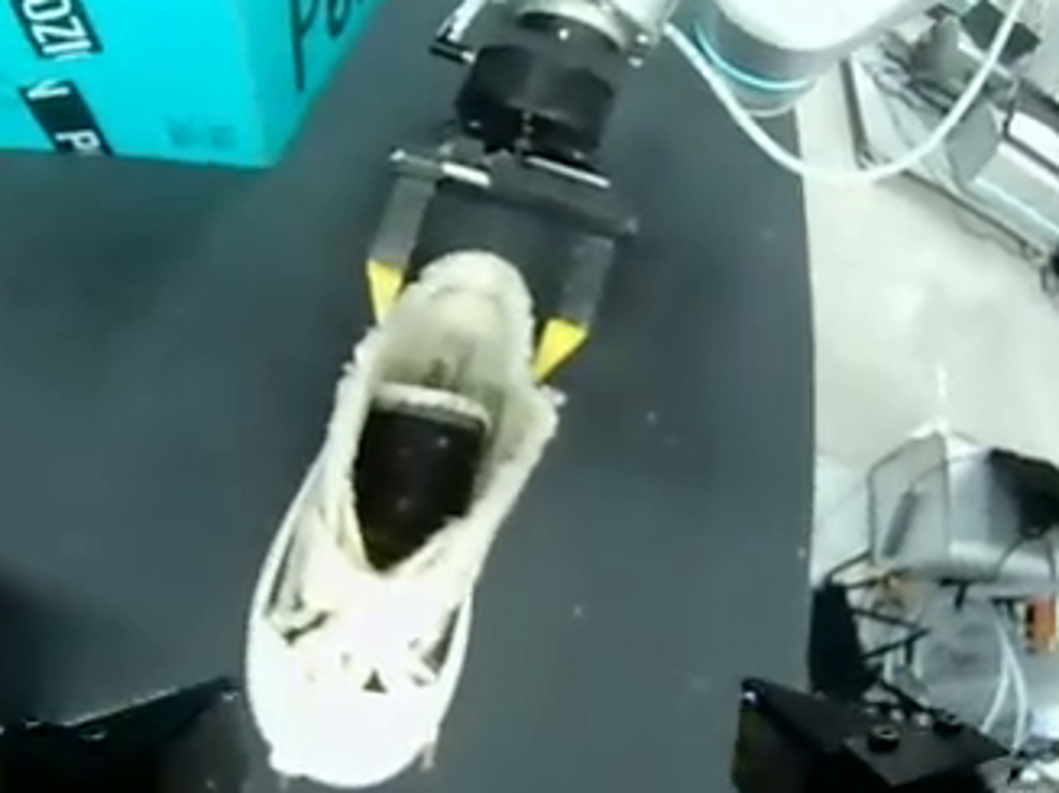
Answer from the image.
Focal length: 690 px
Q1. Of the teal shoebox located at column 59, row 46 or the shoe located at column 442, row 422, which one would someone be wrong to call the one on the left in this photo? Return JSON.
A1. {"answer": "the shoe"}

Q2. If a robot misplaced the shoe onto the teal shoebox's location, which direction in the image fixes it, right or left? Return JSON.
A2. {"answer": "right"}

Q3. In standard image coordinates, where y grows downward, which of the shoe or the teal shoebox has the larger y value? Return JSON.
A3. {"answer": "the shoe"}

